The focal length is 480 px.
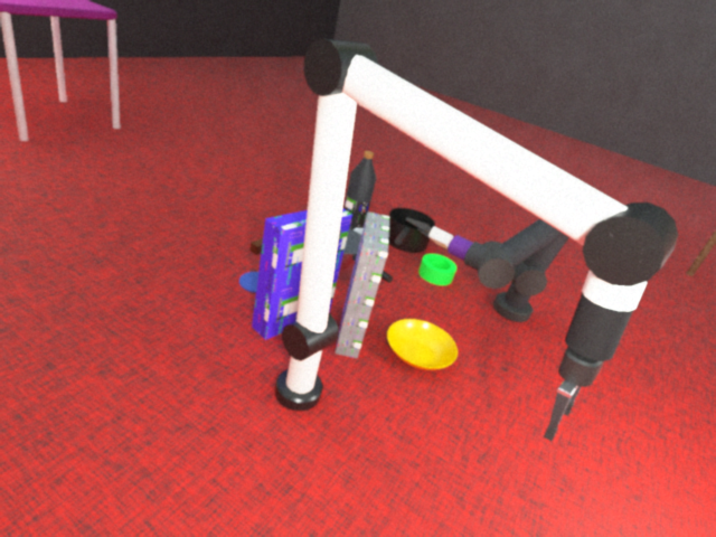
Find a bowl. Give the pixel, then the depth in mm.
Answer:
(422, 344), 1260 mm

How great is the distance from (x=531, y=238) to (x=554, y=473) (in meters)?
0.571

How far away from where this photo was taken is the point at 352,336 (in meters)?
1.130

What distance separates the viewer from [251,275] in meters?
1.354

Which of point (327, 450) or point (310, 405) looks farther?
point (310, 405)

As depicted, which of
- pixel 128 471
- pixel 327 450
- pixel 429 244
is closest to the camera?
pixel 128 471

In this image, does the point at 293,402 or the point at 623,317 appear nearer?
the point at 623,317

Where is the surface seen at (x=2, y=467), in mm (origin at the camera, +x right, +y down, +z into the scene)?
(-572, 320, 767)

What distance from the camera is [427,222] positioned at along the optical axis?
1763 millimetres

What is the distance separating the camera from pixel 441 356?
1.226 m

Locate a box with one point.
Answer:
(364,284)

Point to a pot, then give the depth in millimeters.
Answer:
[413,236], 1653 millimeters

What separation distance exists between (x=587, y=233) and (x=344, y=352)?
2.446 feet

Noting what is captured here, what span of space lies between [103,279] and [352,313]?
65.0 cm

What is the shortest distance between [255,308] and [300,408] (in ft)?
0.927

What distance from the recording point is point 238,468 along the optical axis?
2.800 ft

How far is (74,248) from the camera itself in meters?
1.289

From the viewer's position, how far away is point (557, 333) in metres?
1.451

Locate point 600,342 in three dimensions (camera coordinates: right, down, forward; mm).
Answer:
(281, 86, 552)

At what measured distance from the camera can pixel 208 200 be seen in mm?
1691

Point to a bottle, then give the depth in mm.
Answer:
[360,190], 1558 mm
